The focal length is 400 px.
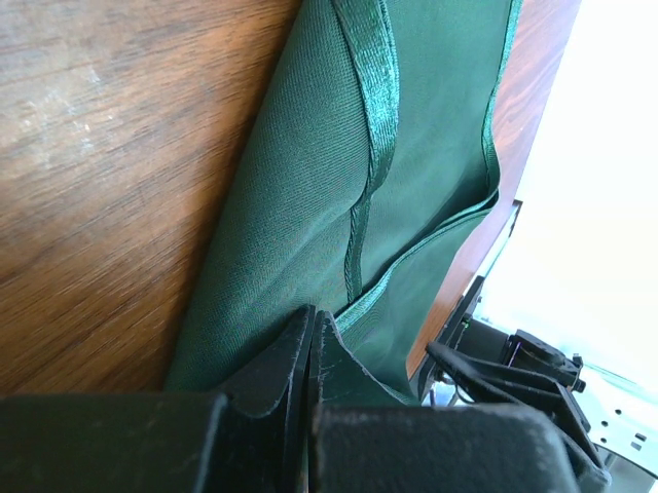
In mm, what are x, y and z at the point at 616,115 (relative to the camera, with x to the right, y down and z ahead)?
(386, -185, 545)

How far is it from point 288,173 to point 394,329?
178 mm

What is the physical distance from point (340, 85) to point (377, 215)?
0.08m

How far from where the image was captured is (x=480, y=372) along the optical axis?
10.05 inches

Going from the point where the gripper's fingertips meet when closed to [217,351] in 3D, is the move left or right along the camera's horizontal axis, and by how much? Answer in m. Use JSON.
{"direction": "left", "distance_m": 0.023}

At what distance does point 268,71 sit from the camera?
3.59 inches

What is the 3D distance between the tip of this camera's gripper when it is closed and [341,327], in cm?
3.5

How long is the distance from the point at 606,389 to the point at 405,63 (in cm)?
44.0

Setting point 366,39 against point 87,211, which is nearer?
point 87,211

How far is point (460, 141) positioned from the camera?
0.758 feet

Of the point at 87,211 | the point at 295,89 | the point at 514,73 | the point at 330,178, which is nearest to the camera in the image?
the point at 87,211

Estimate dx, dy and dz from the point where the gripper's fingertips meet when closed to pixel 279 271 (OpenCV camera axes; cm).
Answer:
(-0.8, -1.8, -3.4)

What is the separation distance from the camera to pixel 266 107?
0.09 m

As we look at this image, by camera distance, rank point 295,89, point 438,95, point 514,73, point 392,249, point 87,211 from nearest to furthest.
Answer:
1. point 87,211
2. point 295,89
3. point 438,95
4. point 392,249
5. point 514,73

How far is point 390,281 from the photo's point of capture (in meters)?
0.22

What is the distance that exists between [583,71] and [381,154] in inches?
21.80

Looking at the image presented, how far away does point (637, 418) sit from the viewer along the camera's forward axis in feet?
1.32

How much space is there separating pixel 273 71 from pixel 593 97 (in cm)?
61.2

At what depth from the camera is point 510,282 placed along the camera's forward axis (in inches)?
31.57

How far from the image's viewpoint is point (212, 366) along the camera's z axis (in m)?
0.10

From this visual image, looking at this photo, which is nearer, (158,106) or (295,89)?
(158,106)

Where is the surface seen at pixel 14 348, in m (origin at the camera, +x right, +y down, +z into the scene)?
(-0.054, 0.017, 0.067)

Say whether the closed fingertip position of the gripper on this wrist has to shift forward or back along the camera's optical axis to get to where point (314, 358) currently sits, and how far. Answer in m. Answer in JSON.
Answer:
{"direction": "back", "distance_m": 0.054}

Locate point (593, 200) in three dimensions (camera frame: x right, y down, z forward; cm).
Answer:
(40.6, -7.7, 62.5)

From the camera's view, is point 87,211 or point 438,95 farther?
point 438,95

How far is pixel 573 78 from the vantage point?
54.8 centimetres

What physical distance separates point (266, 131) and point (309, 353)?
0.06 metres
